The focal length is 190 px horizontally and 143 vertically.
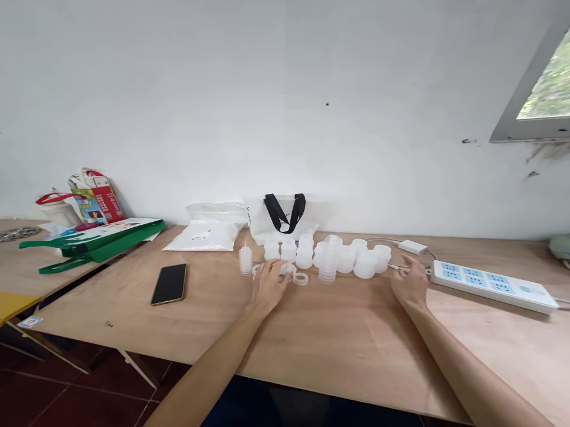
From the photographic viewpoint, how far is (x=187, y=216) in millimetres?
852

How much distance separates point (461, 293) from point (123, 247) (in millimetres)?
1071

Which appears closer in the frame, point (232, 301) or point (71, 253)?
point (232, 301)

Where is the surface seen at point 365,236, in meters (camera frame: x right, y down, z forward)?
(0.305, 0.122, 0.787)

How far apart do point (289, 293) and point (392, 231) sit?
54.7 cm

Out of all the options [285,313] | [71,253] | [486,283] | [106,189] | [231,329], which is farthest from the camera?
[106,189]

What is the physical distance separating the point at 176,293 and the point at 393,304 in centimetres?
53.6

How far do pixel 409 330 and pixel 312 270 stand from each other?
249 mm

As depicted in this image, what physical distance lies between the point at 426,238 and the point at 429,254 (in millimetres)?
123

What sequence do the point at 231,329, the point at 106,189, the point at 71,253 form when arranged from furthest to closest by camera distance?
the point at 106,189
the point at 71,253
the point at 231,329

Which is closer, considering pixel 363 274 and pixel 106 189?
pixel 363 274

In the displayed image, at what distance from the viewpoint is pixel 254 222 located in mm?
666

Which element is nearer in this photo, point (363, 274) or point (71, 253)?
point (363, 274)

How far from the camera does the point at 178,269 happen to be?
1.824 feet

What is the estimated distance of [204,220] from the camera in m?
0.835

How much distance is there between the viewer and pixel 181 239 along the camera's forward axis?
0.703 m

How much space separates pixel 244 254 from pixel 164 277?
26.7 centimetres

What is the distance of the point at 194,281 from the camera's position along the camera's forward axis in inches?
20.42

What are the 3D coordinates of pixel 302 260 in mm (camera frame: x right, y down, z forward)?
(49, 190, 590)

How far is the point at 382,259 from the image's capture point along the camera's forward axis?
1.796 ft

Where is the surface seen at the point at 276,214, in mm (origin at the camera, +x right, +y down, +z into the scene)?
(-29, 7, 588)

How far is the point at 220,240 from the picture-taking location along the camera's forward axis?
2.178ft

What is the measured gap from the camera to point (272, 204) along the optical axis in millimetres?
585
